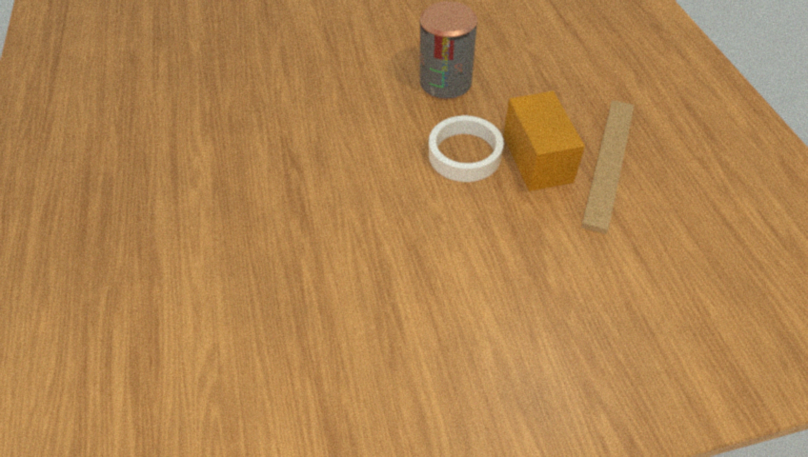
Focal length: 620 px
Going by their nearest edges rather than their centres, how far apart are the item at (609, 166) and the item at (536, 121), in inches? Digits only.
0.8
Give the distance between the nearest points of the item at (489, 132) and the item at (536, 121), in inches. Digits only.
0.4
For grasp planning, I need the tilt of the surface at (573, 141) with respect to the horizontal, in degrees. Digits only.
0
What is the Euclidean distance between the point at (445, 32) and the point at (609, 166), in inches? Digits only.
10.4
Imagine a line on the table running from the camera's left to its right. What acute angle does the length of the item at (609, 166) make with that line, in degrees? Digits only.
70
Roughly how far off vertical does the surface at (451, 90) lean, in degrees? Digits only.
0
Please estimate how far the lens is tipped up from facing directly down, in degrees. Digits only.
37
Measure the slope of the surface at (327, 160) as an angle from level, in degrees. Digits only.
0
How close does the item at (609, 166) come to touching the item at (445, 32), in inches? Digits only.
7.5
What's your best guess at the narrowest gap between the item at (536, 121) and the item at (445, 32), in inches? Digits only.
3.6
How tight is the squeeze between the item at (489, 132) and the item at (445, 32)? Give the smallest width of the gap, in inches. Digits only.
2.3
